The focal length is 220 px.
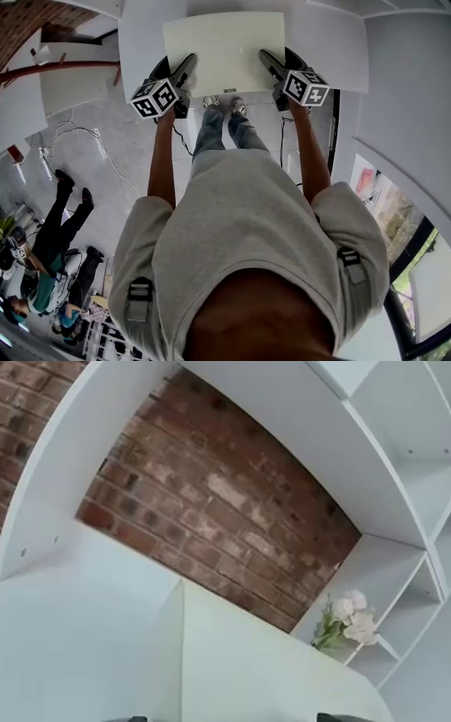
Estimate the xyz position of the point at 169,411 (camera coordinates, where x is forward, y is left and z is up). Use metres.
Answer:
(0.549, 0.138, 0.339)

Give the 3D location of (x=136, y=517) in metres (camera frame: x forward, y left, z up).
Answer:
(0.570, 0.231, 0.069)

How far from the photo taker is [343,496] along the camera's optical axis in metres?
0.57

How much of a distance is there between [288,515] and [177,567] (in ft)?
1.20

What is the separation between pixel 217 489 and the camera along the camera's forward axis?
2.007 feet

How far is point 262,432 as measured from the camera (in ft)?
2.02

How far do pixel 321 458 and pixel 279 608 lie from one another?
1.600 feet

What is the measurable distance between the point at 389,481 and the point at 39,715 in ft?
2.08

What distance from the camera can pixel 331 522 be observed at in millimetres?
718

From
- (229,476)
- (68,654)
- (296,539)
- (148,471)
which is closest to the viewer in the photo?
(68,654)

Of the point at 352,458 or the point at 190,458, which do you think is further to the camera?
the point at 190,458

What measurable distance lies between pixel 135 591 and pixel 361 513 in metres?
0.64

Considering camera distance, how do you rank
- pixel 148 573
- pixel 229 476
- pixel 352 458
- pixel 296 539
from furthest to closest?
pixel 296 539 → pixel 229 476 → pixel 148 573 → pixel 352 458

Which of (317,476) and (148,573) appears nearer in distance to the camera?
(148,573)

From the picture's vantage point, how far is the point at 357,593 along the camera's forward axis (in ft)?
1.44

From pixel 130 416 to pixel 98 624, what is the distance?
0.44 meters

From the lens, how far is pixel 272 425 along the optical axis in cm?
51.6

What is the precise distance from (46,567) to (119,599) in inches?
6.26

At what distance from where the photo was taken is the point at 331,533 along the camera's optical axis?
28.53 inches

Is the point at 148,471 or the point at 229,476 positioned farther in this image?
the point at 229,476

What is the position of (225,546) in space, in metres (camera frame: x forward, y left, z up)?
(0.643, -0.002, -0.014)

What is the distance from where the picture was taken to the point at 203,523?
0.62 meters

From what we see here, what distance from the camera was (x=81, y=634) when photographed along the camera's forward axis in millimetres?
268
